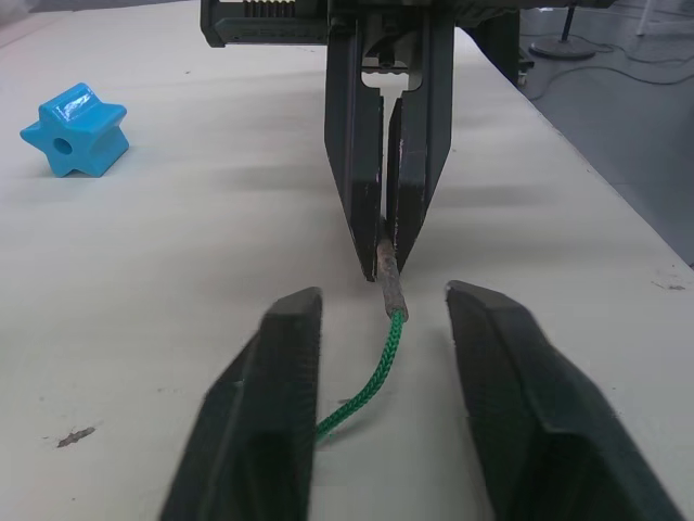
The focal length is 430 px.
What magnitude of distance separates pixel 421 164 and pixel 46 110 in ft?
0.51

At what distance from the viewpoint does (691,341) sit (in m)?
0.11

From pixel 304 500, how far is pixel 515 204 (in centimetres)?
12.4

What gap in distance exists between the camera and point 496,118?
8.33 inches

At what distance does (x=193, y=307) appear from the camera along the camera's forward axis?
0.12 meters

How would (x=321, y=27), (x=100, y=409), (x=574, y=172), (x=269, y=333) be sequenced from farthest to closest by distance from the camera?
(x=574, y=172) → (x=321, y=27) → (x=100, y=409) → (x=269, y=333)

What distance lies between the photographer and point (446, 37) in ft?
0.39

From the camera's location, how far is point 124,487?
0.09 m

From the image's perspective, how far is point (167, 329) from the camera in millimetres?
117

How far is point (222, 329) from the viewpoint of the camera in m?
0.12

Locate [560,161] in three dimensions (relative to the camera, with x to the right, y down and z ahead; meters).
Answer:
(0.090, -0.041, 0.178)

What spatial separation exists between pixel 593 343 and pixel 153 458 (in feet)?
0.35

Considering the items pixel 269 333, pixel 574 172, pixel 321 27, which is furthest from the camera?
pixel 574 172

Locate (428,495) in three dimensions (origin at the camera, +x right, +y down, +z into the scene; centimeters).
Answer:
(1.6, 4.5, 8.1)

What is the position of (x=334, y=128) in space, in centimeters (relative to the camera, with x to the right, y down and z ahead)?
(-0.3, -3.6, 11.6)

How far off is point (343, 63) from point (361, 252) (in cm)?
5.3

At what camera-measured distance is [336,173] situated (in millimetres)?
115

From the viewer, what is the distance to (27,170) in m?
0.20

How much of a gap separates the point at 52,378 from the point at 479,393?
0.10m

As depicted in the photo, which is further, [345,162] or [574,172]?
[574,172]

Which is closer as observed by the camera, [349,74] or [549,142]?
[349,74]

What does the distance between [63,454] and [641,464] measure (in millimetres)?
108
